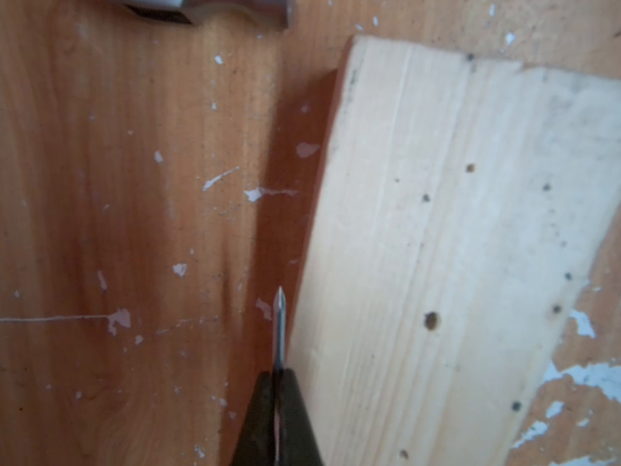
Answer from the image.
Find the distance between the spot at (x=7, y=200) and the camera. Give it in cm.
13.2 centimeters.
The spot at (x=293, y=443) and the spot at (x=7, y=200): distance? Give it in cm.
17.1 centimeters.
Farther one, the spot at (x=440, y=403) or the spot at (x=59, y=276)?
The spot at (x=59, y=276).
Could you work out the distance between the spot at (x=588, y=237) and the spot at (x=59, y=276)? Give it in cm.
21.4 centimeters.
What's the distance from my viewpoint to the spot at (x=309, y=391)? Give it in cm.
10.6 centimeters.
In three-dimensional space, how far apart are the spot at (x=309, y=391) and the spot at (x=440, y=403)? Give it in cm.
4.3 centimeters.
